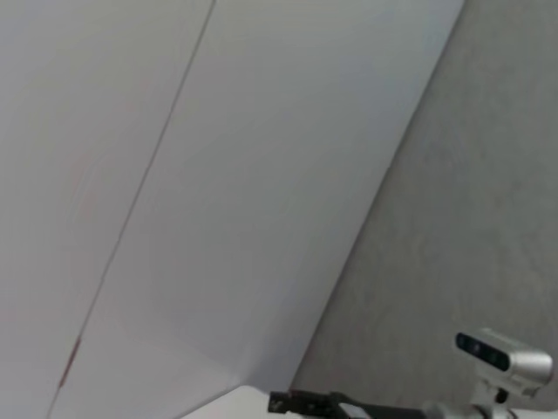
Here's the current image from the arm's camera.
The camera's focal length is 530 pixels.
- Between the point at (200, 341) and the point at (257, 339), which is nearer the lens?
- The point at (200, 341)
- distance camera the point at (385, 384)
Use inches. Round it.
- 45 inches
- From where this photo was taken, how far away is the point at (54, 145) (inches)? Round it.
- 15 inches
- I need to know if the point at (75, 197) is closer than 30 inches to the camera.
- Yes
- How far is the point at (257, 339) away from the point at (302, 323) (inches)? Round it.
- 8 inches
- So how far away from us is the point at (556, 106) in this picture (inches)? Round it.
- 40 inches
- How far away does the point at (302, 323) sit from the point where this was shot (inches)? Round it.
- 41 inches
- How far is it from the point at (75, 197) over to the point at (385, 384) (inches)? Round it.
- 36 inches
